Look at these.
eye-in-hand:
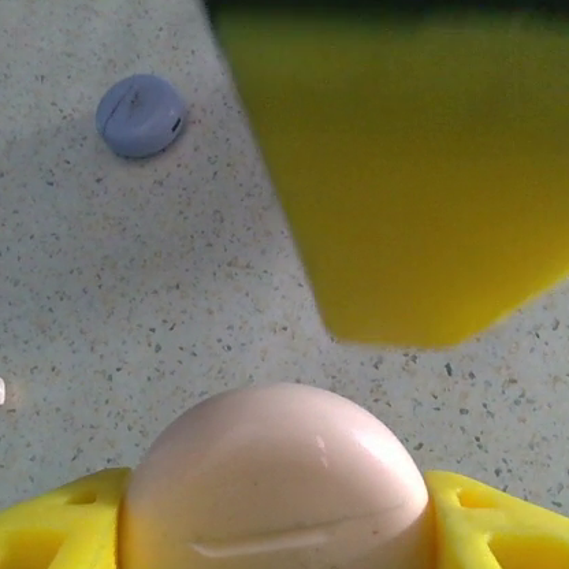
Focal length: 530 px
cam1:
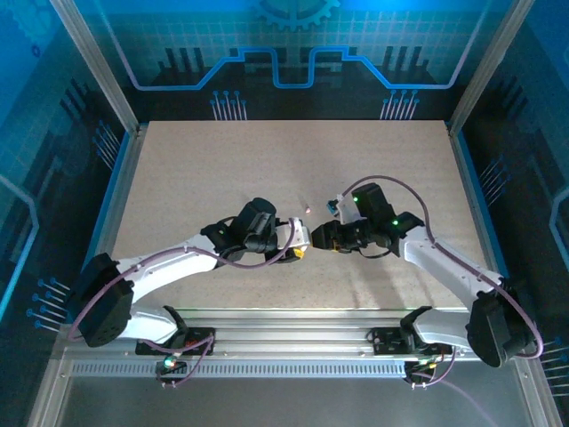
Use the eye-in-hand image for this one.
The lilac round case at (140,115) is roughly 4.8 cm across.
